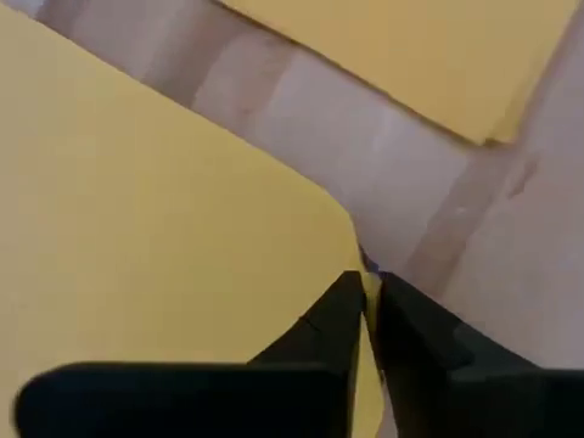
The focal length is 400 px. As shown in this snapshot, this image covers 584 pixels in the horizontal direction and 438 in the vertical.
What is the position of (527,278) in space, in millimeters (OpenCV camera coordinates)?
(89, 22, 140)

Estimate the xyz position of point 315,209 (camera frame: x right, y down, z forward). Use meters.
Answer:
(0.009, -0.003, 0.144)

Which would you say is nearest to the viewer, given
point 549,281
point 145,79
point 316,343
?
point 316,343

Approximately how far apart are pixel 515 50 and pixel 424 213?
0.073 metres

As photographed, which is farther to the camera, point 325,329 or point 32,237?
point 32,237

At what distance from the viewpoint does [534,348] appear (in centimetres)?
13.9

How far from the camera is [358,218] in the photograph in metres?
0.149

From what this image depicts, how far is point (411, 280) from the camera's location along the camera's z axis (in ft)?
0.476

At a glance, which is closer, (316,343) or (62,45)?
(316,343)

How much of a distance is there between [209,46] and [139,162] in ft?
0.172

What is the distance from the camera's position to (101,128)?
0.513ft

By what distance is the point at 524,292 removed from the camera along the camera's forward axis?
0.140 metres

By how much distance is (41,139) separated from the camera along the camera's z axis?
15.9 cm

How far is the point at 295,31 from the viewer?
0.505 ft

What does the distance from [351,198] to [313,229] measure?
0.019 metres

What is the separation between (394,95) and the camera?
14.8 cm

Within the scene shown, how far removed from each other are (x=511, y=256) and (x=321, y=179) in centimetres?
7.8

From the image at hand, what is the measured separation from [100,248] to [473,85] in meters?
0.154

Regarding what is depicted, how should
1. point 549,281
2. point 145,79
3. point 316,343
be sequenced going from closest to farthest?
1. point 316,343
2. point 549,281
3. point 145,79

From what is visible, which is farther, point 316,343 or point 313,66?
point 313,66

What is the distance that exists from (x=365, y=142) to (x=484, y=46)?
60mm

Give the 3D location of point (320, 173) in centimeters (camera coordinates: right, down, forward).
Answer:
(1.1, -1.7, 15.1)

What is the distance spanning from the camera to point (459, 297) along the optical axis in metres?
0.143
